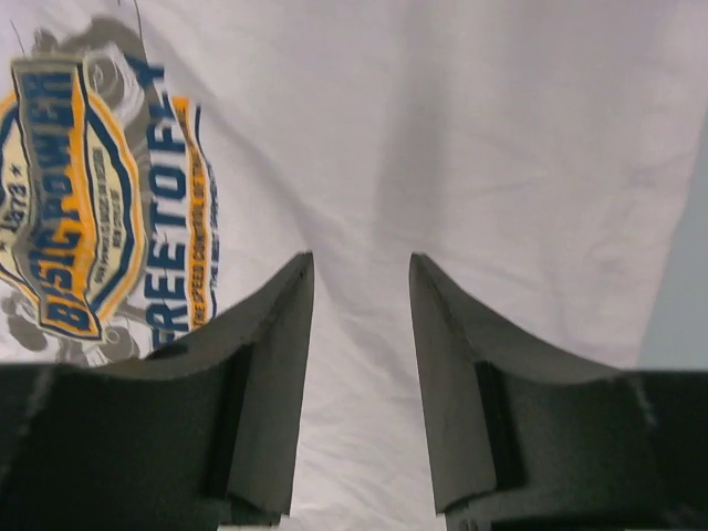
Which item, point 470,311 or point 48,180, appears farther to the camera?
point 48,180

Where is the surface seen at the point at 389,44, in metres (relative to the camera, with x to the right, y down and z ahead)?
(0.015, -0.111, 0.214)

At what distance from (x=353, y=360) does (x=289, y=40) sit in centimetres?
17.7

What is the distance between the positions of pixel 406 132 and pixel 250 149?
8.7 cm

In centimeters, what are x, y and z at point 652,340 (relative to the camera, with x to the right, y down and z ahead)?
(14.4, 3.6, 21.1)

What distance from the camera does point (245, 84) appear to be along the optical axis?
234 mm

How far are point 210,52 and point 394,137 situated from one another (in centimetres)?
11.3

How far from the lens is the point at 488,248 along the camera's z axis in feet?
0.724

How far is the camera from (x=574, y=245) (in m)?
0.211

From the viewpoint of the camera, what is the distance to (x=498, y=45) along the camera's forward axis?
7.98 inches

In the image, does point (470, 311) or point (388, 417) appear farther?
point (388, 417)

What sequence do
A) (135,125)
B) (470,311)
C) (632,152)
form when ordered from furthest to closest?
(135,125) → (632,152) → (470,311)

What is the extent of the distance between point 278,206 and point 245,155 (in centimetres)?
3.4

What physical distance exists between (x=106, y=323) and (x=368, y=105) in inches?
8.73

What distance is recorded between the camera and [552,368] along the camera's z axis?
6.5 cm

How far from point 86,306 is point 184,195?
0.110 m

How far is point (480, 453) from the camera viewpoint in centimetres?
6.8

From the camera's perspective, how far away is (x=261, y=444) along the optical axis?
0.271 feet

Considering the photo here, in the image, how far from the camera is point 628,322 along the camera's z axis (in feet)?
0.694

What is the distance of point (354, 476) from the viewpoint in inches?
10.40

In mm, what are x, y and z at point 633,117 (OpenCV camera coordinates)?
(125, -68, 196)

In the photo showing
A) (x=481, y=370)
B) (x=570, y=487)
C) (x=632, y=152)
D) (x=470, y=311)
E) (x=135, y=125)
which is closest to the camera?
(x=570, y=487)
